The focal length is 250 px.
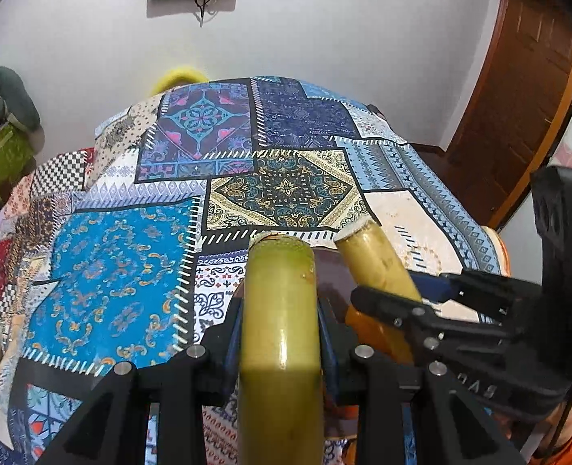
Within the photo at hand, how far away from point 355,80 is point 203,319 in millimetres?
1553

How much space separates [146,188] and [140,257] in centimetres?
14.3

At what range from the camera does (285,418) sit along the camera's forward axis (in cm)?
6.7

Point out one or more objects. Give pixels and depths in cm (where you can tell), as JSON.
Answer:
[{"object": "wooden door", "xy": [524, 101]}, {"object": "patterned tablecloth", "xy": [119, 271], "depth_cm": 23.0}]

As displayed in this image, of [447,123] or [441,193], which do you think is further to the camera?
[447,123]

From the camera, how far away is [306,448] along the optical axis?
0.206 feet

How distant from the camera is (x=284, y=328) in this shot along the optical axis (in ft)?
0.281

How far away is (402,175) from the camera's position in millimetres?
416

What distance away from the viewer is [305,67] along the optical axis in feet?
3.764

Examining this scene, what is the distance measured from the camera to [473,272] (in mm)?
150

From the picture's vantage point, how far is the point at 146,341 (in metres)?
0.183

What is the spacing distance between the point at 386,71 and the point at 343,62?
0.325 metres

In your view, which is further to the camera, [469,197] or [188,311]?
[469,197]

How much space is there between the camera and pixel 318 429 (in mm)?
70

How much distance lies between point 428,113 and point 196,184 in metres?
1.969

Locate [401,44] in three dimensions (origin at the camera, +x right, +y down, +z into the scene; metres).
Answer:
(0.726, -1.183, 1.097)

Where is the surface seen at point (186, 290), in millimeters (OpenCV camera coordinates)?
(-97, 56, 223)

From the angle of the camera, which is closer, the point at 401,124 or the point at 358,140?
the point at 358,140
